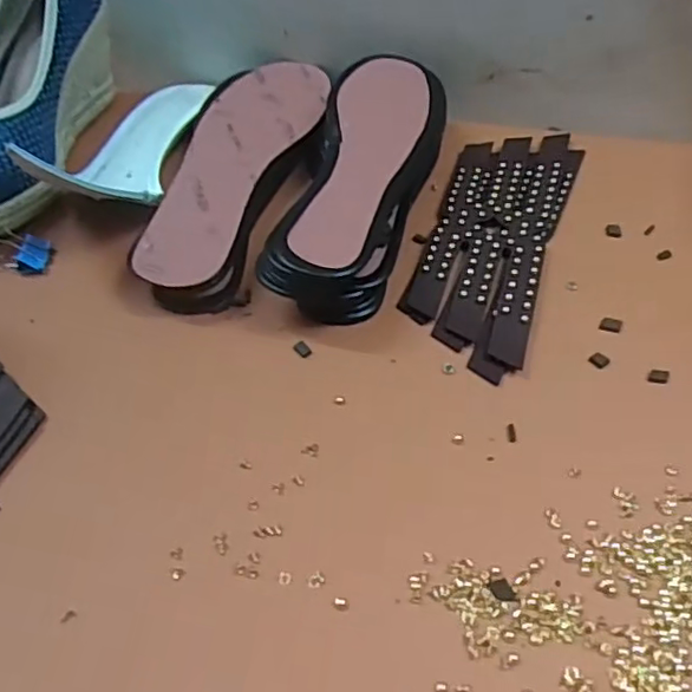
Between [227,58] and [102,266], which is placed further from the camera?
[227,58]

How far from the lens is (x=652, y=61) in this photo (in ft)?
1.554

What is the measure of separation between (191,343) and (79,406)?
6.7cm

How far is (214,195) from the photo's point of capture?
0.429 m

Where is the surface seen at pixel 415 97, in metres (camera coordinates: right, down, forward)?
(0.045, -0.163, 0.460)

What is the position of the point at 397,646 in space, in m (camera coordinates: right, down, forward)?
(0.020, 0.120, 0.278)

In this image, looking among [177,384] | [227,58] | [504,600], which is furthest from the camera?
[227,58]

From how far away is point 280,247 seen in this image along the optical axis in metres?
0.364

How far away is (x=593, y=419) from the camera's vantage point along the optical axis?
1.145 ft

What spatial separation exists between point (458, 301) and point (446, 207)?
8.3cm

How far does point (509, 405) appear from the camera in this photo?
35.5cm

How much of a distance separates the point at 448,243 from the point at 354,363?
0.102 metres

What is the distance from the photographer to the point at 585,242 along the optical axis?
43.7cm

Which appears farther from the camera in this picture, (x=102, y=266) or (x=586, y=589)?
(x=102, y=266)

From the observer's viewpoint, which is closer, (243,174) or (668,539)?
(668,539)

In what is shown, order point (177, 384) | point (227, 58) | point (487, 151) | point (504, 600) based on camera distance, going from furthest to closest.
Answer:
point (227, 58) → point (487, 151) → point (177, 384) → point (504, 600)

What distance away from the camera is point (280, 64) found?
1.739 feet

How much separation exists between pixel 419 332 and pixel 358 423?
0.069 metres

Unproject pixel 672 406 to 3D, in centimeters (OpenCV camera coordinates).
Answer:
(16.5, 3.1, 35.4)

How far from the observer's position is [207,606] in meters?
0.293

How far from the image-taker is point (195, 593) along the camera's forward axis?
11.71 inches

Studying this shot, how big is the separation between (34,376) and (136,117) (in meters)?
0.229

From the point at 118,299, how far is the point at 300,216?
0.121 metres
